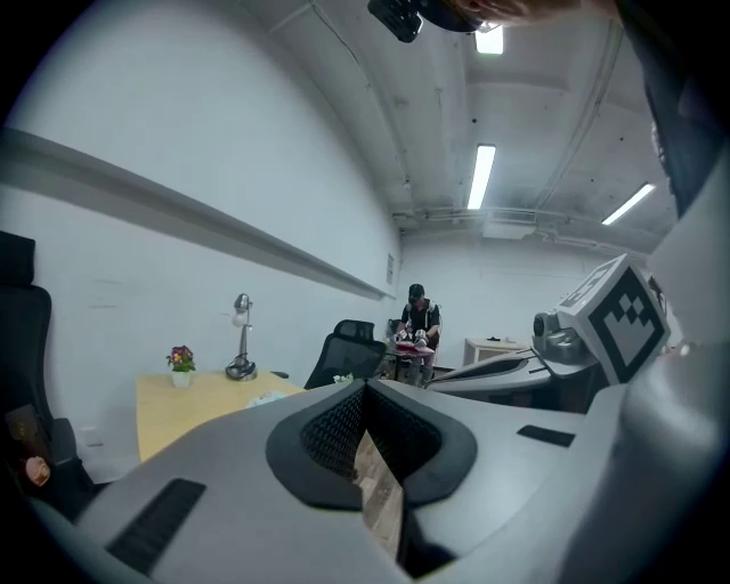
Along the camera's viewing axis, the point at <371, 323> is 1.28 m out.
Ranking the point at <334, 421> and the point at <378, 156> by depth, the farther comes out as the point at <378, 156>.
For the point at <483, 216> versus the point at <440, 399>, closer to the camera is the point at <440, 399>.
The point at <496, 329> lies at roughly 3.07 m from the camera.
